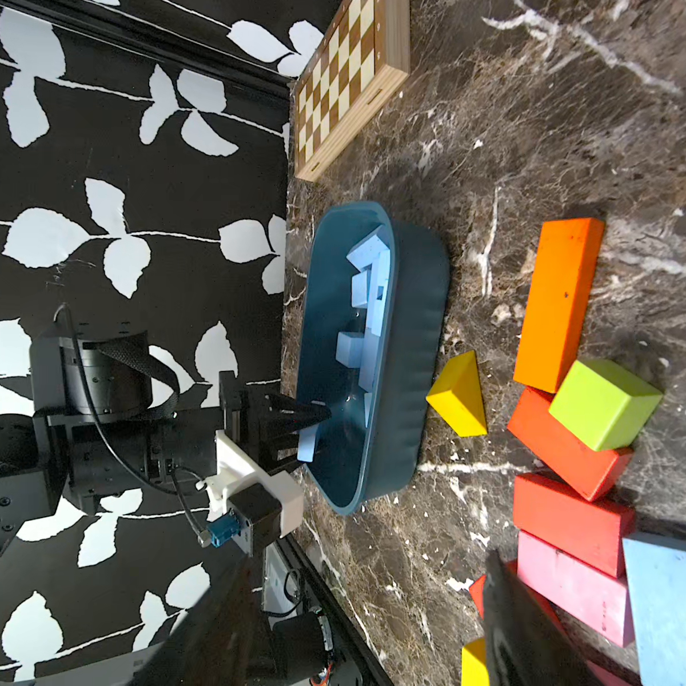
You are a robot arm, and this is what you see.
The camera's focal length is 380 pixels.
* **the tray seen at [413, 333] left/right of gripper:** right
* **the tray seen at [413, 333] forward separation from fingertips along the gripper's axis (centimeters):** 20
